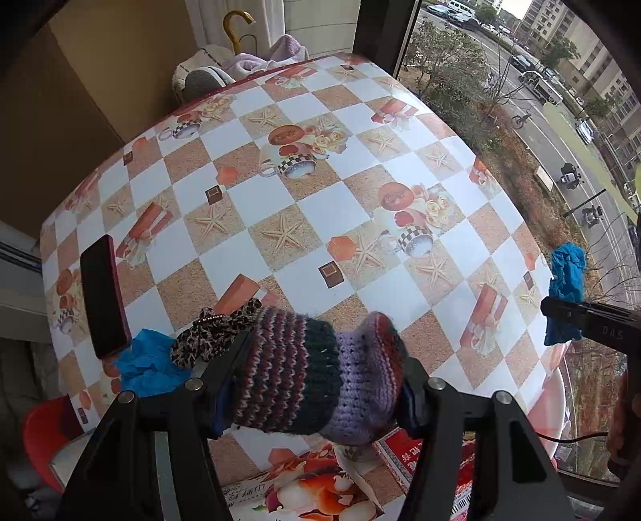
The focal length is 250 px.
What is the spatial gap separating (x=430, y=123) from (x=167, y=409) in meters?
0.48

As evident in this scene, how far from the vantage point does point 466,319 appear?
10.15 inches

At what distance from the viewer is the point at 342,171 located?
0.977 ft

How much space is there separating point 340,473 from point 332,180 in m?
0.32

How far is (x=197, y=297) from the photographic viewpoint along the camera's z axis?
0.826ft

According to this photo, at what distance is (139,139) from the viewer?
298mm

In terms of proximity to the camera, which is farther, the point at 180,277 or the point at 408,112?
the point at 408,112

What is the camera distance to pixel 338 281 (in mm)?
263

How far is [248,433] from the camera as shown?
8.54 inches

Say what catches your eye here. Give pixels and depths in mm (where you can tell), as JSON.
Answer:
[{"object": "leopard-print scrunchie", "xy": [212, 333], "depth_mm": 219}, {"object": "dark phone", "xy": [102, 293], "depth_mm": 235}, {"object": "red stool", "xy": [40, 437]}, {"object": "checked table", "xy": [321, 209], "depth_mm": 283}]

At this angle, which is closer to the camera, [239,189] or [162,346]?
[162,346]

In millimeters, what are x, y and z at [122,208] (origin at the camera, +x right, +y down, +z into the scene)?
(-283, -96, 273)

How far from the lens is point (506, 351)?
0.25 meters

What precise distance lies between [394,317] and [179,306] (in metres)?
0.24

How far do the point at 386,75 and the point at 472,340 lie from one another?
0.50 meters

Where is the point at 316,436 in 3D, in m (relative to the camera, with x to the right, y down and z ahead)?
(0.002, 0.173, 0.220)

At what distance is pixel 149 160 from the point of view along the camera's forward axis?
0.955ft

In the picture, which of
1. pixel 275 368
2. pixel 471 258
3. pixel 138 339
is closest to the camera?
pixel 275 368
